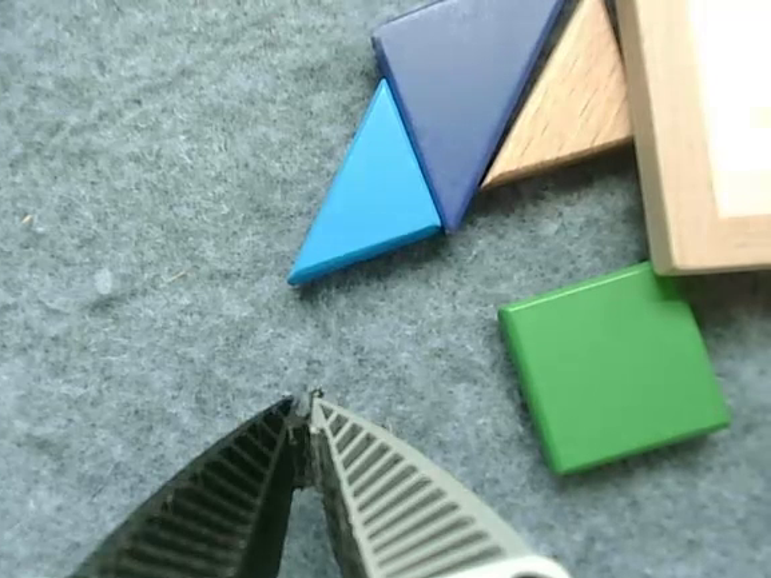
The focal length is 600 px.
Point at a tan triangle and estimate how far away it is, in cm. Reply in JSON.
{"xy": [577, 107], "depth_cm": 12.3}
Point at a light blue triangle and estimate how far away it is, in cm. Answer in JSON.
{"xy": [377, 195], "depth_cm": 12.6}
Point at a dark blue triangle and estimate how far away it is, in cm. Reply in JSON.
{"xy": [472, 80], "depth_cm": 12.4}
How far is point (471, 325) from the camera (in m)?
0.131
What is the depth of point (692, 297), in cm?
12.6
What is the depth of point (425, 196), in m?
0.124
